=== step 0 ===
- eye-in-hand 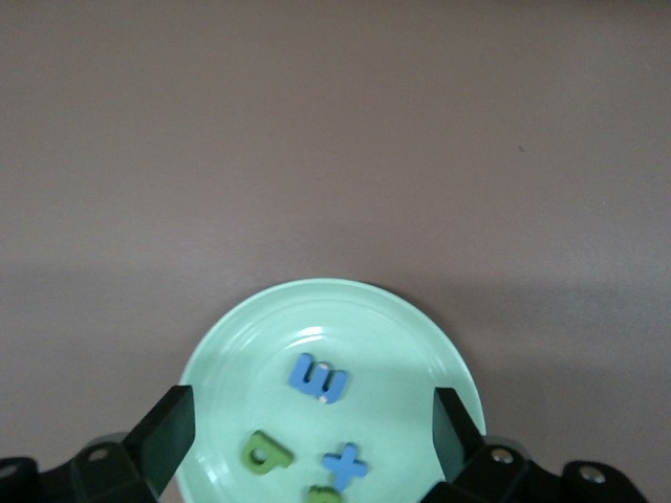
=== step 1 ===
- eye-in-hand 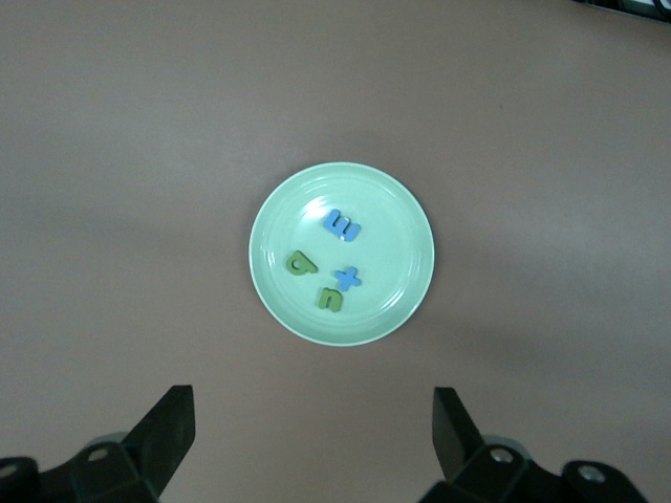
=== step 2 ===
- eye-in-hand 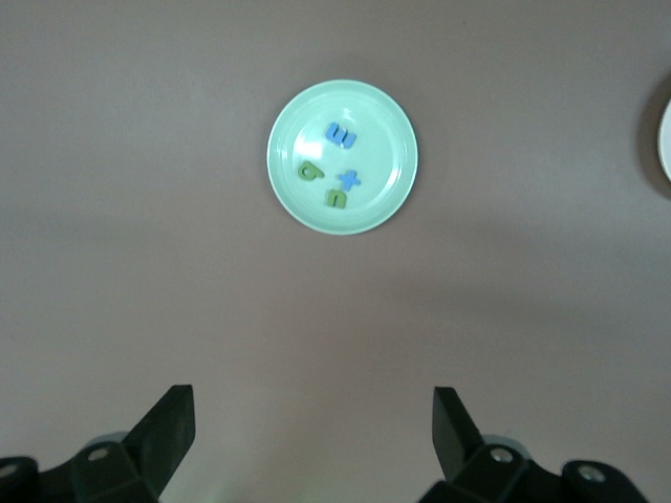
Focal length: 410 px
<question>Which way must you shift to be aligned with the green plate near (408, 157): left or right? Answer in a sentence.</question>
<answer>Aligning the TCP with the green plate near (408, 157) requires a shift to the right.</answer>
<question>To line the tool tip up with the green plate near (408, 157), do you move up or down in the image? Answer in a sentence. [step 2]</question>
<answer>Seen from the hand camera, aiming at the green plate near (408, 157) calls for a shift up.</answer>
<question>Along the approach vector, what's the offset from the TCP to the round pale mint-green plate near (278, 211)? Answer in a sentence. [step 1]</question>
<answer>The remaining forward travel before the fingers are even with the round pale mint-green plate near (278, 211) is 29.0 centimeters.</answer>
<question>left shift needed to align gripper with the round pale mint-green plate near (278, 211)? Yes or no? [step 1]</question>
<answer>yes</answer>
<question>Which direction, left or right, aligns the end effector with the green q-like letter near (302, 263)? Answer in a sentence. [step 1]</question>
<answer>Horizontally, the green q-like letter near (302, 263) is offset from the gripper to the left.</answer>
